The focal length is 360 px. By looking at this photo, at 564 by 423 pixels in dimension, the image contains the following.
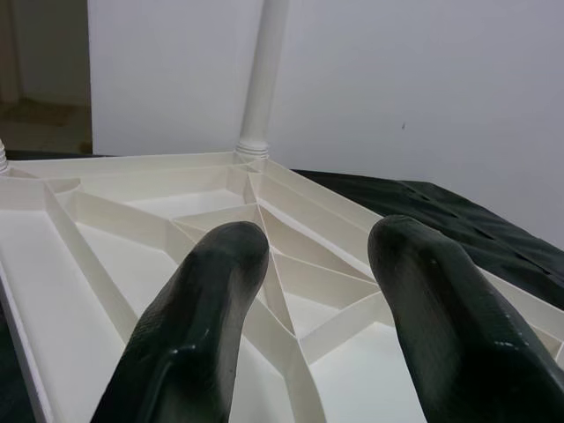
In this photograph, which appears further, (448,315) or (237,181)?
(237,181)

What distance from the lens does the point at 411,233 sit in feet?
0.273

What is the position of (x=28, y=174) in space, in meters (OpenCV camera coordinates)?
(-0.213, -0.032, 0.296)

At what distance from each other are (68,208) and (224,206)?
159mm

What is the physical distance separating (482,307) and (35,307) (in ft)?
0.771

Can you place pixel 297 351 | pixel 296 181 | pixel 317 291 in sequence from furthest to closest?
pixel 296 181 > pixel 317 291 > pixel 297 351

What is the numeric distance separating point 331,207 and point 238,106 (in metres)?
0.212

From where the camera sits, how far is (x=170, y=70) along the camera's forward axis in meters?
0.463

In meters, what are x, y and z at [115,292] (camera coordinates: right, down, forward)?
(-0.103, 0.048, 0.217)

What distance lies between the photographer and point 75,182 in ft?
1.032

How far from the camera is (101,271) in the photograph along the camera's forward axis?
23.3 centimetres

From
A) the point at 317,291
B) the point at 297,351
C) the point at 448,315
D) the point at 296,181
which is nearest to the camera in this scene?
the point at 448,315

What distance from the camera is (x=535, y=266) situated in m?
0.465

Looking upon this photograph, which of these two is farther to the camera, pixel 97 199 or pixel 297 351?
pixel 97 199

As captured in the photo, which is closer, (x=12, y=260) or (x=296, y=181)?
(x=12, y=260)

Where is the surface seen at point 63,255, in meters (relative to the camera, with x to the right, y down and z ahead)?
(-0.160, 0.030, 0.259)

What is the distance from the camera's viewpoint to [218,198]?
42.6 centimetres

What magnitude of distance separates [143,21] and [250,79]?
0.147 metres

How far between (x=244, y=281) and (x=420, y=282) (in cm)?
3.8

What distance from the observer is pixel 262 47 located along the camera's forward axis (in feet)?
1.563

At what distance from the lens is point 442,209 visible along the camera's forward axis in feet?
1.985

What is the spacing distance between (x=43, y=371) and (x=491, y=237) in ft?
1.806

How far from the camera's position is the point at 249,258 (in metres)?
0.084
